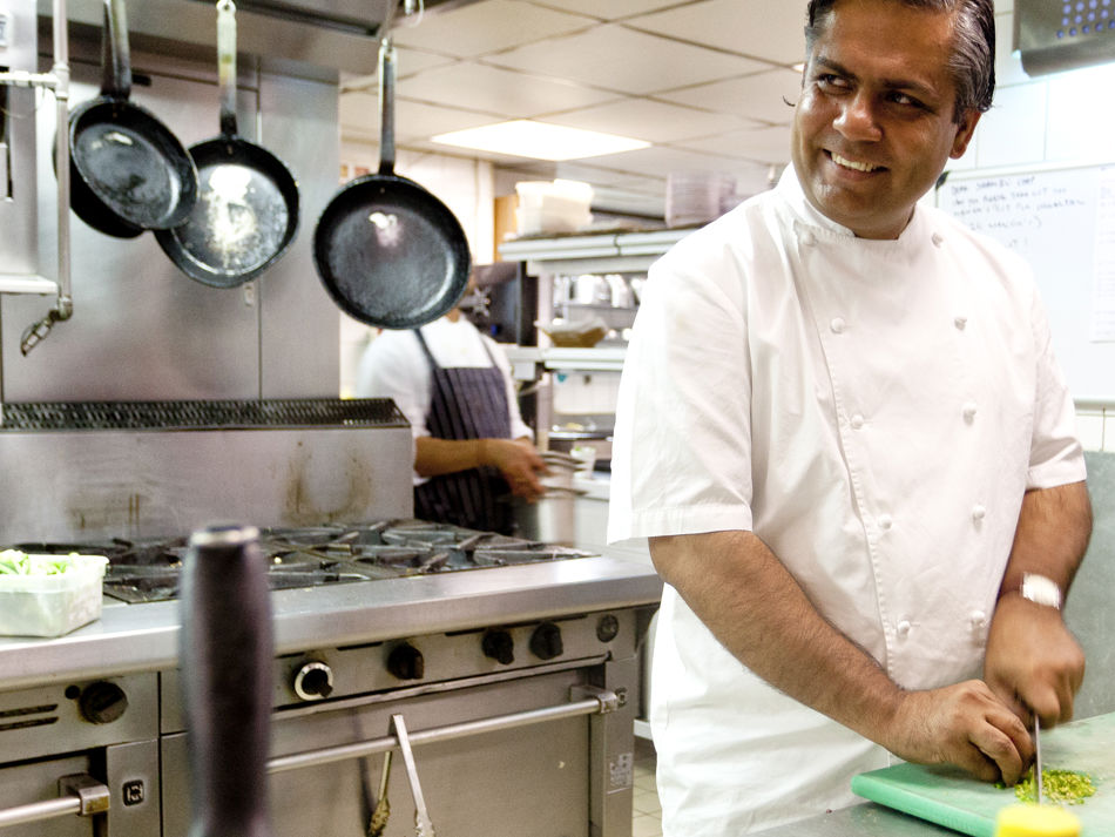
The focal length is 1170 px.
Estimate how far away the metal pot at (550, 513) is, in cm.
380.5
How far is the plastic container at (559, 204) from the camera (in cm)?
420.3
